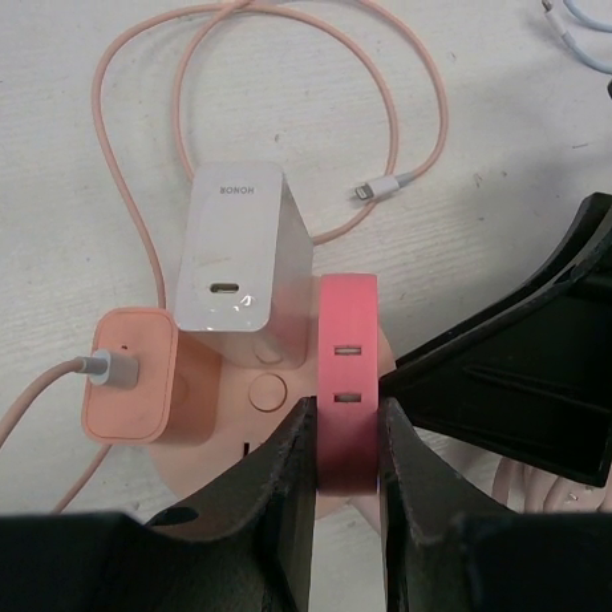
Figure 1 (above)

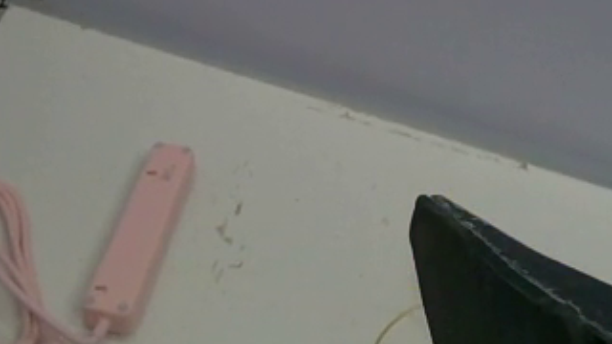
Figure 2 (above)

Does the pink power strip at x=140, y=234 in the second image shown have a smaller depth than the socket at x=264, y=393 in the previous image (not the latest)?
No
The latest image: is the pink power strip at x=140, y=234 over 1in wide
Yes
